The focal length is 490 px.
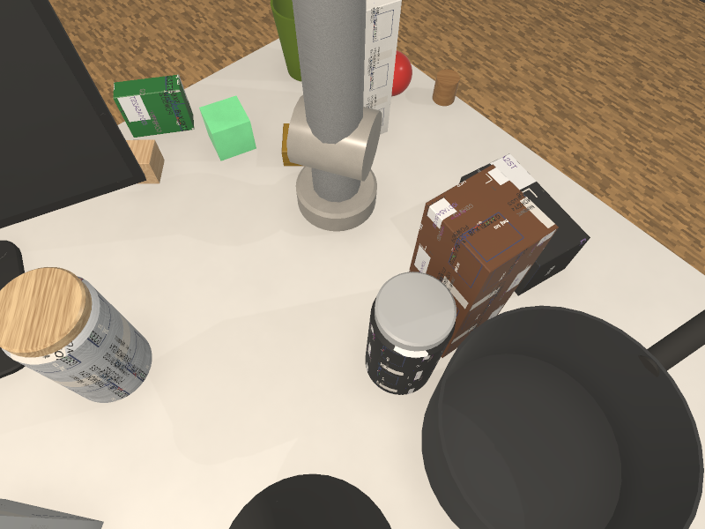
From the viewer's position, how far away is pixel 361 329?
0.536 m

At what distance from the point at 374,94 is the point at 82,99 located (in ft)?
1.094

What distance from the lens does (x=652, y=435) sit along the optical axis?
42.6 cm

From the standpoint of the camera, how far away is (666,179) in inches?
62.24

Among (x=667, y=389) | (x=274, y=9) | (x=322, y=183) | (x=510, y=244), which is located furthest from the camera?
(x=274, y=9)

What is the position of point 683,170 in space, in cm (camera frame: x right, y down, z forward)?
(107.8, -30.6, 160.0)

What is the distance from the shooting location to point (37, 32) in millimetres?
331

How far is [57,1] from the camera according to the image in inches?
77.77

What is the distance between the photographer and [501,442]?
1.565 ft

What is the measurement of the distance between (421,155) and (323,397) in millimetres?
344

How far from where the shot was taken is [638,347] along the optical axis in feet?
1.348

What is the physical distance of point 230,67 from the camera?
2.407ft

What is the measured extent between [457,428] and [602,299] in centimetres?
23.0

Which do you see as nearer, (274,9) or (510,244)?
(510,244)

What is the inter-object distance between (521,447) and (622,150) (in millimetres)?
1486

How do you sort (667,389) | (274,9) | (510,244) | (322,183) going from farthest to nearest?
(274,9)
(322,183)
(667,389)
(510,244)

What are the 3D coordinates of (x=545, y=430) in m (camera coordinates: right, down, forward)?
(0.189, 0.163, 0.483)

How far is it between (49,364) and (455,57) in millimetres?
1808

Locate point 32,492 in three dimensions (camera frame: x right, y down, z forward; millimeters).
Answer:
(-296, 210, 453)

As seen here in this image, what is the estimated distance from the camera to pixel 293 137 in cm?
49.4

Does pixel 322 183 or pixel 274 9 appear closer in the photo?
pixel 322 183

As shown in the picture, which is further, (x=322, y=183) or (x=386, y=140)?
(x=386, y=140)

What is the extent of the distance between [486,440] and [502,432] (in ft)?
0.060
